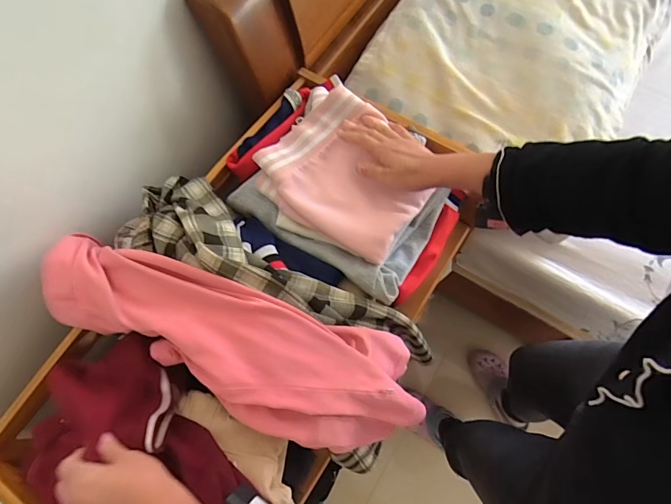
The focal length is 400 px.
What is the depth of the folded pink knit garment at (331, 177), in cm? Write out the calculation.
Edges: (259, 150), (390, 253)
Physical size: about 22.2 cm
Apparent size = sqrt((390 - 259)^2 + (253 - 150)^2) = 167 px
Depth = focal length * physical size / apparent size = 400 * 22.2 / 167 = 53.2 cm
